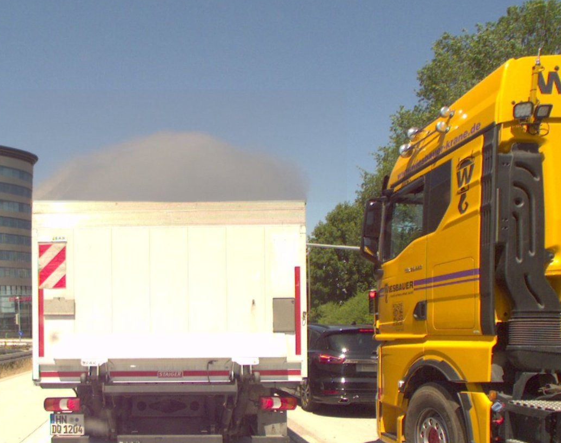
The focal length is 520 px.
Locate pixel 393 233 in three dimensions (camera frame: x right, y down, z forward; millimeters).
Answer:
(1087, 174, 6101)

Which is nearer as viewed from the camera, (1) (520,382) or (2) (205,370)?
(2) (205,370)

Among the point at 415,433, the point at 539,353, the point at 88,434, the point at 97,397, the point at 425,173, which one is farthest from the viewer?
the point at 97,397

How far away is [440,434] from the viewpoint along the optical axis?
4819mm

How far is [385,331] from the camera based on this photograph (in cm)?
609

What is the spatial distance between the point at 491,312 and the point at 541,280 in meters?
0.44

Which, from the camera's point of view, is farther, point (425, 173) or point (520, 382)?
point (425, 173)

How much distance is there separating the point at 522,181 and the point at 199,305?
2700 mm

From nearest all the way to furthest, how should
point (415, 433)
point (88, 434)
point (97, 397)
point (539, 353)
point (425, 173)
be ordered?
point (539, 353), point (88, 434), point (415, 433), point (425, 173), point (97, 397)

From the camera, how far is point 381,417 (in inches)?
239

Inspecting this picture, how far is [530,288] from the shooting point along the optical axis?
4579 mm

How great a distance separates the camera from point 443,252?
16.7ft

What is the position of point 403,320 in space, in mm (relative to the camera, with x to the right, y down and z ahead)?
(1151, 1009, 5665)

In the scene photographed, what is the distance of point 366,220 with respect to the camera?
6309 mm

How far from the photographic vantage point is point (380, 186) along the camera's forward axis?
6578 millimetres

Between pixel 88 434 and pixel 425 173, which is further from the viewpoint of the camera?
pixel 425 173

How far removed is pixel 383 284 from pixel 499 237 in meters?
1.74

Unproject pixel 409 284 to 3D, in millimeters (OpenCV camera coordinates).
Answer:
(1158, 646, 5554)

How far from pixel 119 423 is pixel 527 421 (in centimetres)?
339

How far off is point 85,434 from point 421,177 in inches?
161

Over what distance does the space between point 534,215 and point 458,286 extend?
0.72 metres

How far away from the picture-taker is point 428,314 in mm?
5224

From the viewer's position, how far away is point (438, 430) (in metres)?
4.84
